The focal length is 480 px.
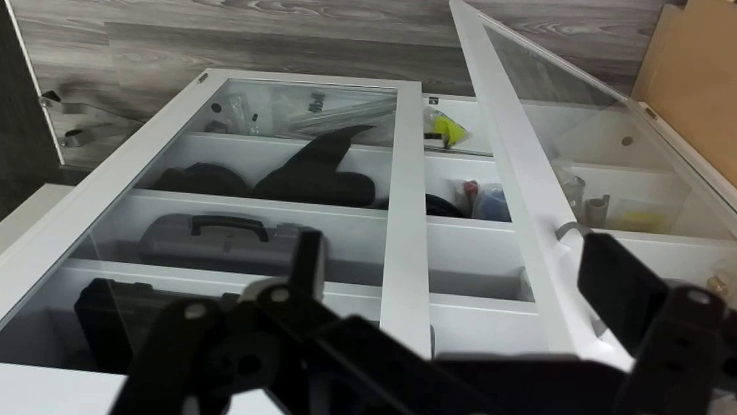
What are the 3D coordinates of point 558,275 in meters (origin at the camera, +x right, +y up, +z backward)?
(0.141, -0.050, -0.358)

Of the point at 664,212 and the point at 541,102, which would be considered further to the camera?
the point at 541,102

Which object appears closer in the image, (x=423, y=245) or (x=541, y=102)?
(x=423, y=245)

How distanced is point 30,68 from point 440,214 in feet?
4.86

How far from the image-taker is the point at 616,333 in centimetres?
13.9

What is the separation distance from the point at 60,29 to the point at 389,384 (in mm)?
1813

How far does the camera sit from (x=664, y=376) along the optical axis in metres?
0.08

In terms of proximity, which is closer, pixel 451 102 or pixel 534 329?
pixel 534 329

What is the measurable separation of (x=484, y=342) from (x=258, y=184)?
0.57 m

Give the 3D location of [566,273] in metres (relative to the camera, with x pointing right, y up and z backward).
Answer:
(0.148, -0.049, -0.361)

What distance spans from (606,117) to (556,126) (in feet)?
0.42

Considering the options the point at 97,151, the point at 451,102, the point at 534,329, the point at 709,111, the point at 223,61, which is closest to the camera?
the point at 534,329

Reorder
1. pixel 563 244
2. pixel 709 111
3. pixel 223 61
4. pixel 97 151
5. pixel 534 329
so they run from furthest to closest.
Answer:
pixel 97 151 > pixel 223 61 > pixel 709 111 > pixel 534 329 > pixel 563 244

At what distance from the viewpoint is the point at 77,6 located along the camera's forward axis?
1.44 meters

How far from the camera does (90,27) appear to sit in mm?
1476

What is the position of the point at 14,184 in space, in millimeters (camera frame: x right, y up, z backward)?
(-1418, 93, -1904)

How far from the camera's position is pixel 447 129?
1.32m

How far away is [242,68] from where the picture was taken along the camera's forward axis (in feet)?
4.85

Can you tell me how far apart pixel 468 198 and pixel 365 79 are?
47.1 centimetres

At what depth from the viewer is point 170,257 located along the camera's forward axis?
850mm

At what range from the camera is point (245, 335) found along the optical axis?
11.1 centimetres

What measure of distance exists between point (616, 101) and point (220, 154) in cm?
109.2

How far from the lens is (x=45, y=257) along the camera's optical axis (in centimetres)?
69.9
